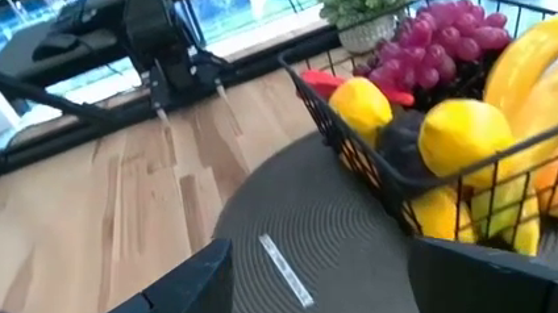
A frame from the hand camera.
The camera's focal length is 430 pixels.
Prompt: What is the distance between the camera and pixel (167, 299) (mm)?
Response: 69 mm

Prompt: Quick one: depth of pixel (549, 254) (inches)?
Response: 12.6 in

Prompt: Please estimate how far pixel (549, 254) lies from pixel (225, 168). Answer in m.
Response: 0.364 m

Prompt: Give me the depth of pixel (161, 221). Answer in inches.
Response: 19.4 in

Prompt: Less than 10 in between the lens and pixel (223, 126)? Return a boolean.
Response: false

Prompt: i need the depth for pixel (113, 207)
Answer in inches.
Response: 21.5 in

